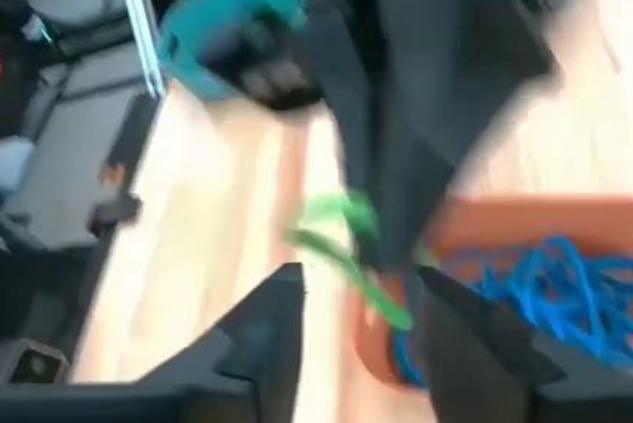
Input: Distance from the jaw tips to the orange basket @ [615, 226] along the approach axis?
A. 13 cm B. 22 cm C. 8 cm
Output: A
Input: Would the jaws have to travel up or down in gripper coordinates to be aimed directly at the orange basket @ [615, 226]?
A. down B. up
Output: A
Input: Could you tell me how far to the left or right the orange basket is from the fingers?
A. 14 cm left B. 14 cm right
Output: B
